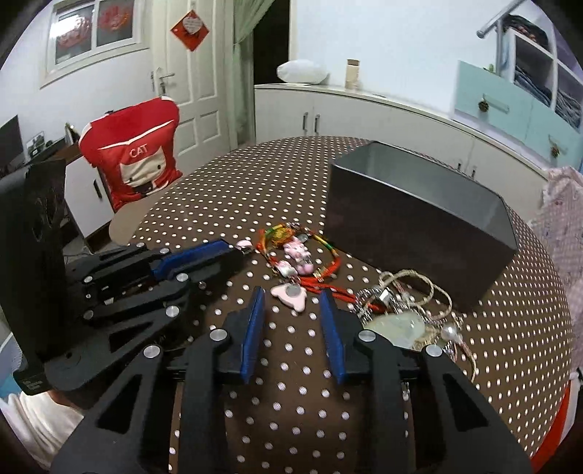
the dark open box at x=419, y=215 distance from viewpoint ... 120 millimetres.
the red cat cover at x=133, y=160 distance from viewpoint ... 694 millimetres.
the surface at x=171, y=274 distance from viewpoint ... 119 millimetres.
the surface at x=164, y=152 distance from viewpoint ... 783 millimetres.
